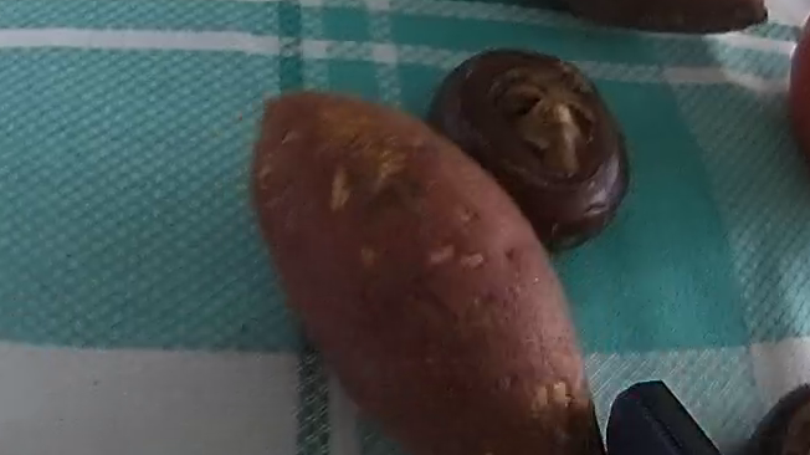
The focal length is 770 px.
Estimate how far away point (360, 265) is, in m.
0.112
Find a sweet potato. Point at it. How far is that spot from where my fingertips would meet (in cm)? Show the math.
Where the fingertips would meet: pixel (290, 368), depth ≈ 13.1 cm
Sweet potato: pixel (423, 285), depth ≈ 11.0 cm
Forward = object depth − fingertip depth = 11.0 − 13.1 = -2.1 cm
Right of the fingertips ≈ 1.9 cm
Down from the fingertips ≈ -1.8 cm
Straight-line distance = √(forward² + right² + down²) = √((-2.1)² + 1.9² + (-1.8)²) = 3.4 cm
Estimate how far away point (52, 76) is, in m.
0.166
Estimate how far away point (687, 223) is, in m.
0.158
